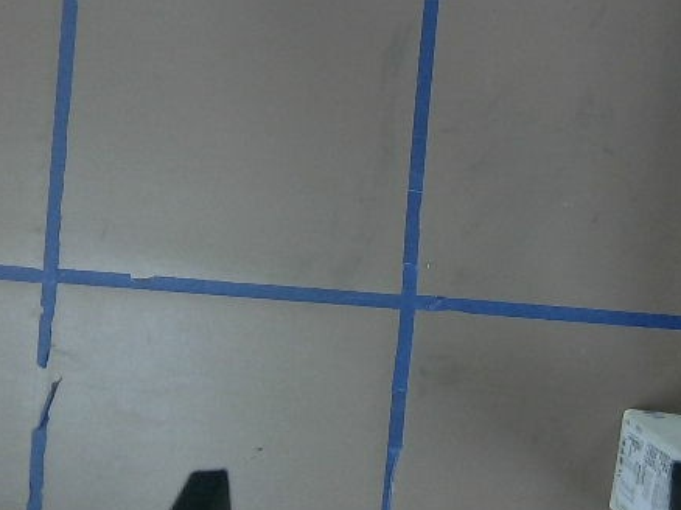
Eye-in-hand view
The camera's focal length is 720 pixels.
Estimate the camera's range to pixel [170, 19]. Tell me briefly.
Along the camera's viewing axis, pixel [170, 19] is 19.2 inches out.

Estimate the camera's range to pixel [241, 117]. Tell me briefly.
Along the camera's viewing axis, pixel [241, 117] is 19.4 inches out.

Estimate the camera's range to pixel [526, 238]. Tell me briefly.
Along the camera's viewing axis, pixel [526, 238] is 19.2 inches out.

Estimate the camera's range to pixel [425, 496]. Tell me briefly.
Along the camera's viewing axis, pixel [425, 496] is 20.0 inches out.

